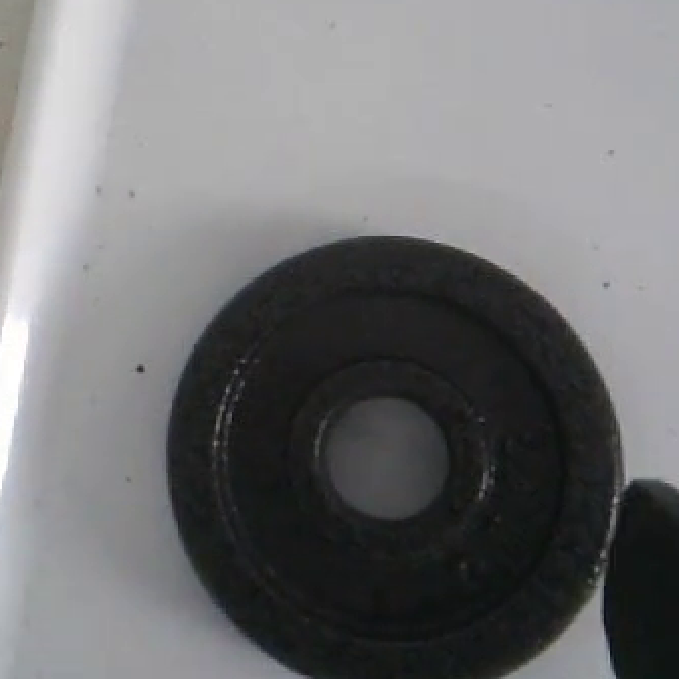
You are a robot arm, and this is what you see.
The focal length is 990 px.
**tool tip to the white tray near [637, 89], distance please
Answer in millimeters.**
~151 millimeters

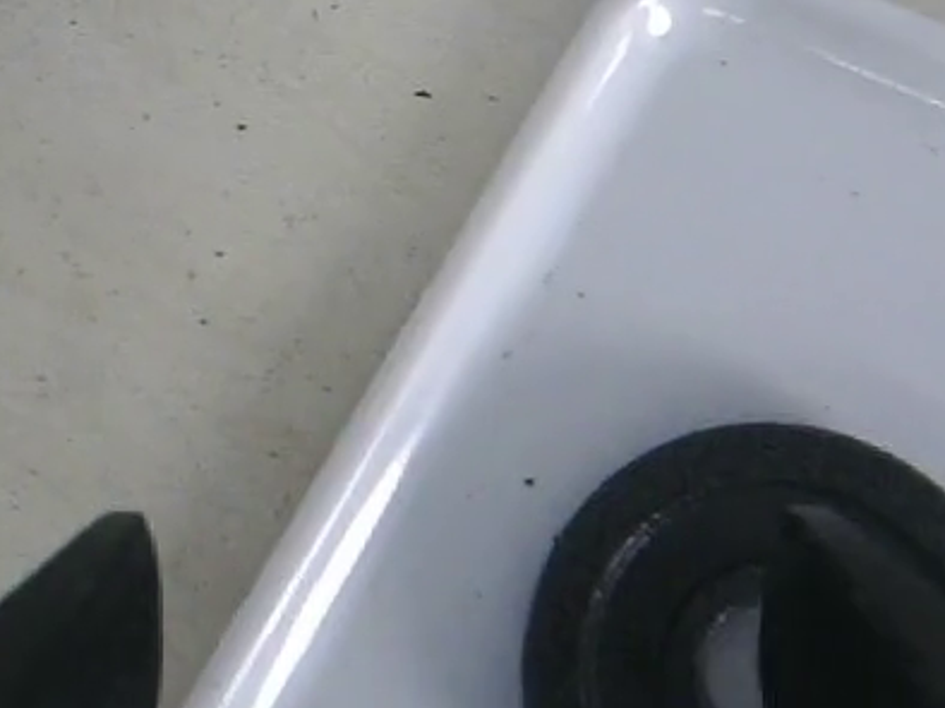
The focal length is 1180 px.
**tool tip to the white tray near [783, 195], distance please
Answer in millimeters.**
~162 millimeters

